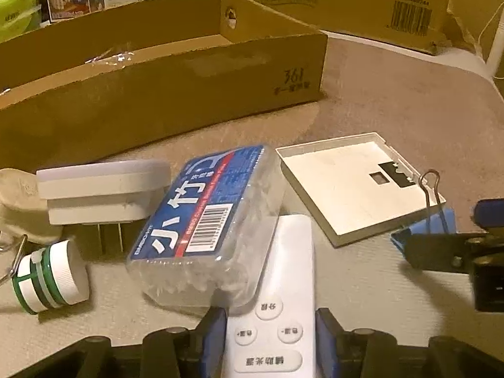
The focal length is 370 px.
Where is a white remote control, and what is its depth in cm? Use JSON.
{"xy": [269, 368], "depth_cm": 12.7}
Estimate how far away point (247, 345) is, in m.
0.14
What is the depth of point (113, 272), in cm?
17.8
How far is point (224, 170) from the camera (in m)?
0.17
